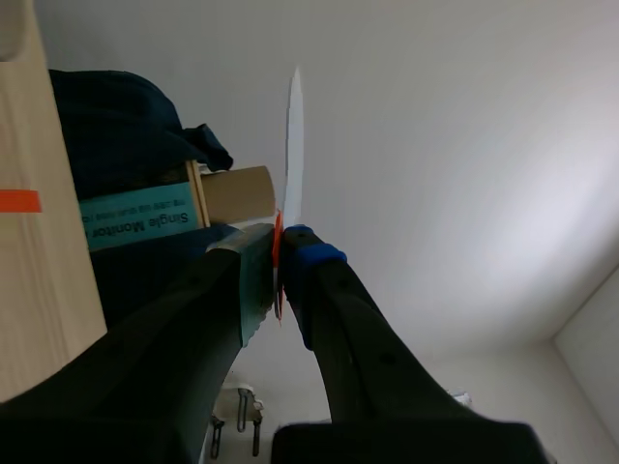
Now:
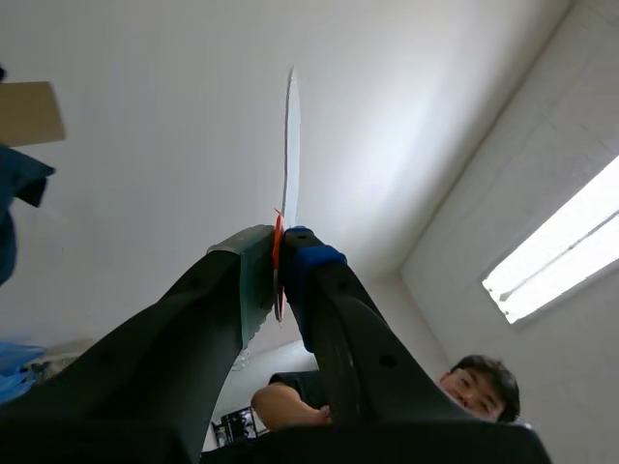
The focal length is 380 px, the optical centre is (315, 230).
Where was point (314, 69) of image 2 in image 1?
[482, 126]
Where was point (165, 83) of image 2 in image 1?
[335, 148]
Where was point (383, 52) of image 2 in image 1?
[562, 104]
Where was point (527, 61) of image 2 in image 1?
out of view
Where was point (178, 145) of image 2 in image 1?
[338, 203]
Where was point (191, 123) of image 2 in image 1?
[352, 183]
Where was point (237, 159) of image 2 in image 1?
[392, 217]
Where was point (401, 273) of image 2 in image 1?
[559, 339]
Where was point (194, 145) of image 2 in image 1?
[353, 203]
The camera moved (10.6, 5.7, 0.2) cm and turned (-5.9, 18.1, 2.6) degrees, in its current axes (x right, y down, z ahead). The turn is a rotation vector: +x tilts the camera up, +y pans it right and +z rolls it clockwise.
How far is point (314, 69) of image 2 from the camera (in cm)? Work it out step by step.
In image 1: (482, 126)
Lens distortion: small
Without the rotation = (482, 126) rotated by (5.9, -18.1, -2.6) degrees = (350, 88)
Parallax in x = 350 - 314 = 36 px
Pixels from centre = 350 - 315 = 35 px
Depth = (focal length * move right - pixels from centre * move ahead) / parallax = (380 * 10.6 - 35 * 0.2) / 36 = (4028 - 7) / 36 = 4021 / 36 = 111.7 cm
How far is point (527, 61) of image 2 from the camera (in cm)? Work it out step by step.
In image 1: out of view, so can't triangulate
Depth: about 138.0 cm
